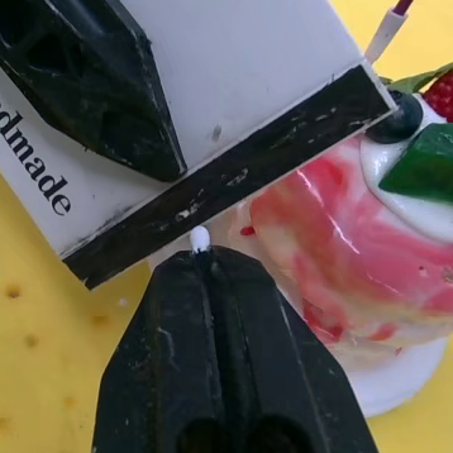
In the real world, how long is the black strip at (x=351, y=101)?
A: 7.7 centimeters
B: 12.8 centimeters
A

Tell me how wide the black strip at (x=351, y=101) is.
1.0 centimeters.

Depth of the black strip at (x=351, y=101) from the viewer?
A: 2.0 centimeters
B: 9.2 centimeters
C: 4.3 centimeters
D: 0.9 centimeters
B

